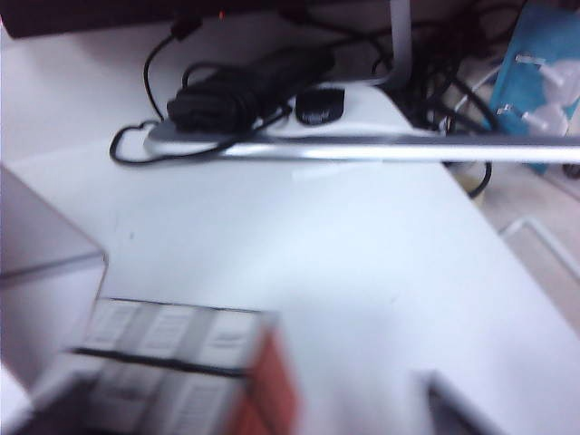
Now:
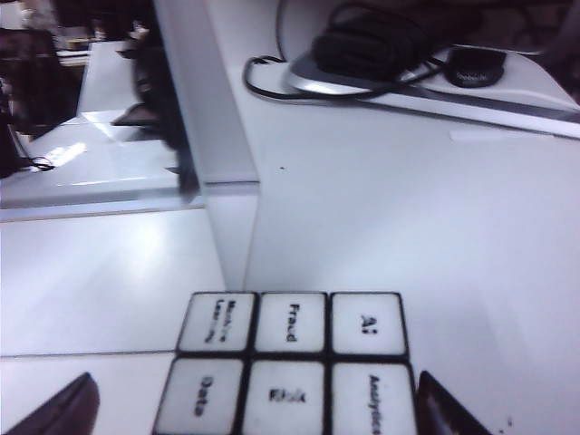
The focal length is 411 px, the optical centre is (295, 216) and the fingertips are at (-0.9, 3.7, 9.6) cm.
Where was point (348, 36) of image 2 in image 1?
[195, 98]
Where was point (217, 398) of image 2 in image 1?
out of view
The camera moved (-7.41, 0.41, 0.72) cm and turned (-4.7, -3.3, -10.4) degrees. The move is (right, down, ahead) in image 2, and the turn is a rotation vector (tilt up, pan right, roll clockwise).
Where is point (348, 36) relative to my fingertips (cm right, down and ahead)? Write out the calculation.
Same point in image 1: (195, 98)
Lens distortion: small
With the camera's turn undone = (195, 98) rotated by (4.7, 3.3, 10.4) degrees = (243, 48)
Disparity in x = 243 - 348 = -105 px
Pixels from centre = 243 - 295 = -52 px
Depth = (focal length * move right - pixels from centre * move ahead) / disparity = (411 * (-7.41) - (-52) * 0.72) / (-105) = (-3045.51 - (-37.44)) / (-105) = -3008.07 / (-105) = 28.6 cm
Right of the camera = (x - centre x) * depth / focal length = (348 - 295) * 28.6 / 411 = 3.7 cm
Down from the camera = (y - centre y) * depth / focal length = (36 - 216) * 28.6 / 411 = -12.5 cm
From the fingertips = (right, down, depth) - fingertips = (3.7, -12.5, 28.6) - (-0.9, 3.7, 9.6) = (4.6, -16.2, 19.0) cm
Between the fingers? no
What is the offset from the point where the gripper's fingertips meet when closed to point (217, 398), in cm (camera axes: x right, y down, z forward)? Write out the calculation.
Same point in image 1: out of view, so can't triangulate
Estimated depth ≈ 9.0 cm
Right of the camera = (x - centre x) * depth / focal length = (217 - 295) * 9.0 / 411 = -1.7 cm
Down from the camera = (y - centre y) * depth / focal length = (398 - 216) * 9.0 / 411 = 4.0 cm
From the fingertips = (right, down, depth) - fingertips = (-1.7, 4.0, 9.0) - (-0.9, 3.7, 9.6) = (-0.8, 0.3, -0.6) cm
Between the fingers? yes
